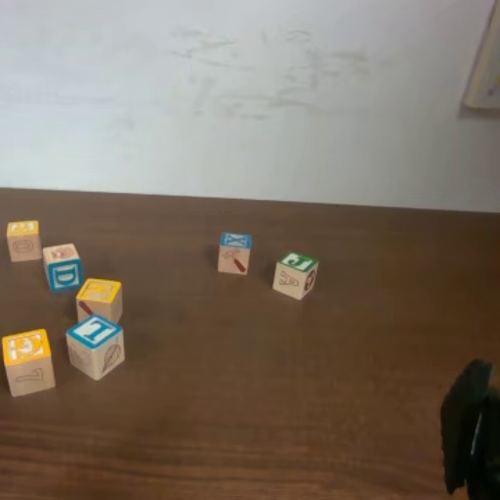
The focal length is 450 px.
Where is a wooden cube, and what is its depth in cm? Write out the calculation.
Location: (27, 346)
Endpoints: (23, 334), (34, 391)
Apparent span = √((34 − 23)² + (391 − 334)²) = 58 px
Physical span ≈ 4.0 cm
Distance from the camera = focal length × physical span / apparent span = 450 × 4.0 / 58 = 31.0 cm
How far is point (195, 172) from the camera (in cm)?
62.8
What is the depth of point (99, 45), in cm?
54.9
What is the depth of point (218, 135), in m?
0.60
